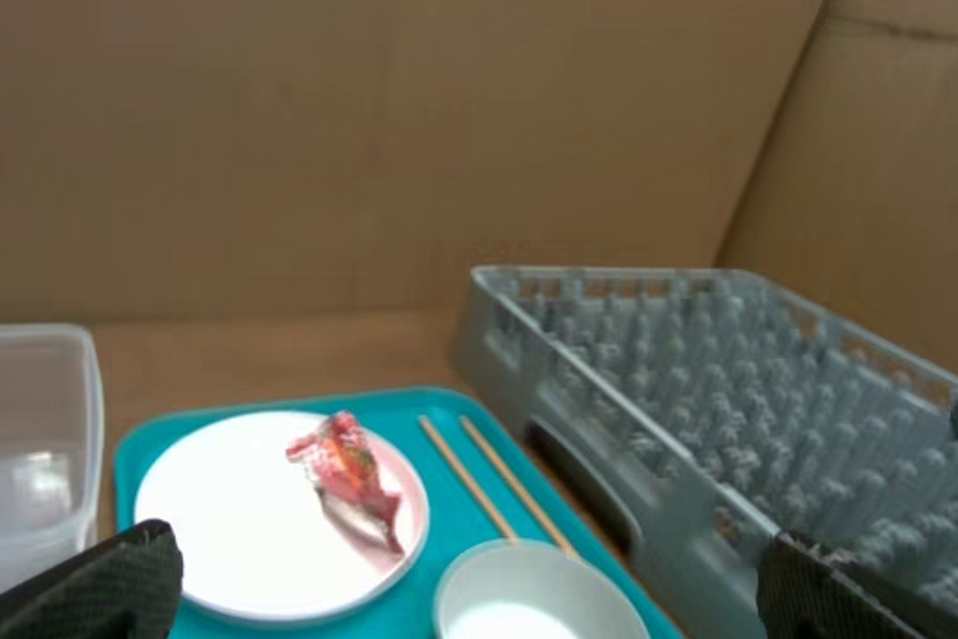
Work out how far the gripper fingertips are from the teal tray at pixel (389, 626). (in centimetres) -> 30.2 centimetres.
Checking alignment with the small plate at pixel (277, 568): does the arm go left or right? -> Confirmed: left.
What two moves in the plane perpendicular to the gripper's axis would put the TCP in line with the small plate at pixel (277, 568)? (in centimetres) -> Shift 12.0 centimetres left and 21.8 centimetres down.
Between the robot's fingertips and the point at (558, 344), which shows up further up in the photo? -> In the photo, the point at (558, 344) appears further up.
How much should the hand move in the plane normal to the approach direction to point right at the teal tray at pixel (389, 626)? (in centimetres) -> It's 4.9 centimetres left and 24.0 centimetres down in the gripper's frame.
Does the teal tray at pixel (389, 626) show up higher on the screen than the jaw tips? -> No.
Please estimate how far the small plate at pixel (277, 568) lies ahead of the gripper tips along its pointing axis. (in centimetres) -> I'd say 19.9 centimetres.
